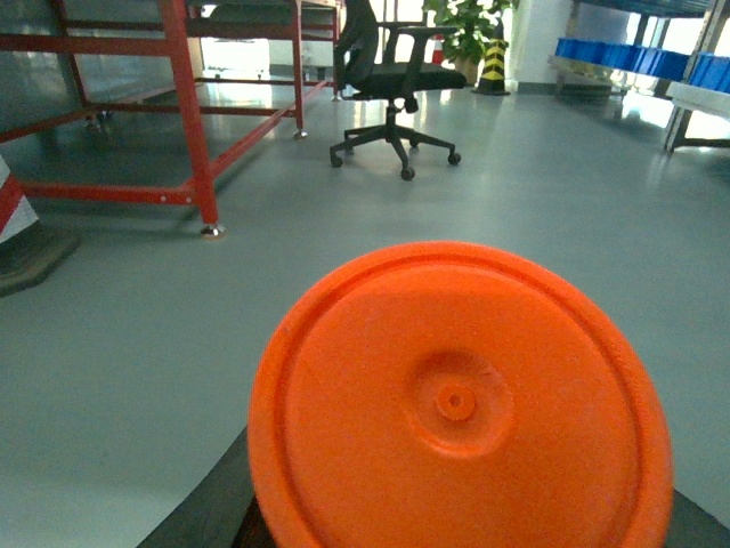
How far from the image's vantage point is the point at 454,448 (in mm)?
64

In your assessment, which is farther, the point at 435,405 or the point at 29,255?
the point at 29,255

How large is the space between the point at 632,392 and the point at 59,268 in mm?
1552

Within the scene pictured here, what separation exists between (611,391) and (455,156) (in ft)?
7.606

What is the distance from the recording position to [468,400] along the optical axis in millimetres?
64

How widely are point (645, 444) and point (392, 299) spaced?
0.039 metres

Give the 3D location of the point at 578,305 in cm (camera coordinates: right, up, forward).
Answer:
(2.9, -0.3, 6.5)

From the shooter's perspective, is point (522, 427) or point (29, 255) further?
point (29, 255)

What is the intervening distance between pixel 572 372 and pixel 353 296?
0.032 m

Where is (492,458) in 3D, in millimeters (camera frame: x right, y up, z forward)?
(17, -24, 64)

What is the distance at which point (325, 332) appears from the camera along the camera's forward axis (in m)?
0.065

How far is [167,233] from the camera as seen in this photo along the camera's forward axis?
1.519 m

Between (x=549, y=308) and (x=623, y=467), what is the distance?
0.023 meters

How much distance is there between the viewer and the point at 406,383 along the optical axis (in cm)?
6.5

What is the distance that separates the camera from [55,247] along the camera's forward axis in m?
1.359

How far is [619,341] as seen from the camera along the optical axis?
0.214ft

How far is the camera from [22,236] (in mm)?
1287

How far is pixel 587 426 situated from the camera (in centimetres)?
6.2

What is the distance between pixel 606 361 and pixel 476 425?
2.0 centimetres

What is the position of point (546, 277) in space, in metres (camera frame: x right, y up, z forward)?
(0.026, 0.001, 0.068)
